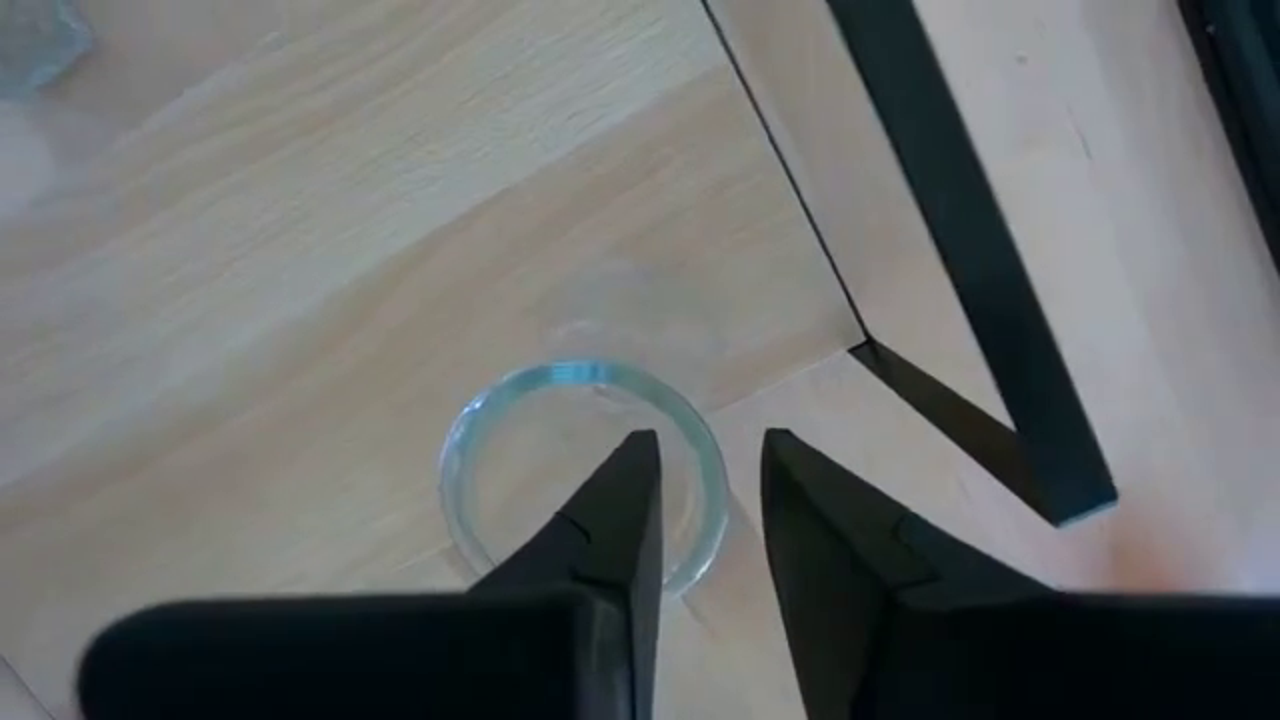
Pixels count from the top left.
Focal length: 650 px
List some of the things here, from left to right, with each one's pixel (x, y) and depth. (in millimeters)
- clear glass object: [629, 349], 247 mm
- black metal frame: [1051, 459], 105 mm
- black plastic object: [1237, 43], 238 mm

